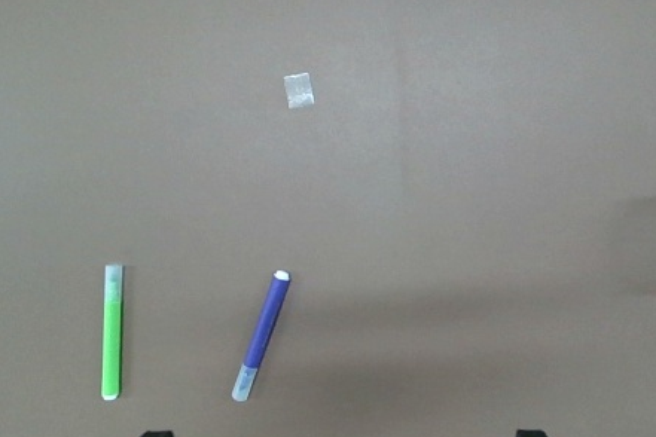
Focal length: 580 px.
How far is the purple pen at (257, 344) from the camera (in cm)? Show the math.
Actual size ≈ 13.6 cm
Endpoints: (238, 401), (284, 270)
Size in the image = √((284 - 238)² + (401 - 270)²) = 139 px
Distance from the camera = focal length · actual size / size in the image = 580 · 13.6 / 139 = 56.7 cm
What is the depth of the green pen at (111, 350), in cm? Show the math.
Actual size ≈ 13.3 cm
Endpoints: (109, 400), (115, 265)
Size in the image = √((115 - 109)² + (400 - 265)²) = 135 px
Distance from the camera = focal length · actual size / size in the image = 580 · 13.3 / 135 = 57.1 cm
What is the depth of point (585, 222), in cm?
53.5
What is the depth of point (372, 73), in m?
0.529
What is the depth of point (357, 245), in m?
0.543
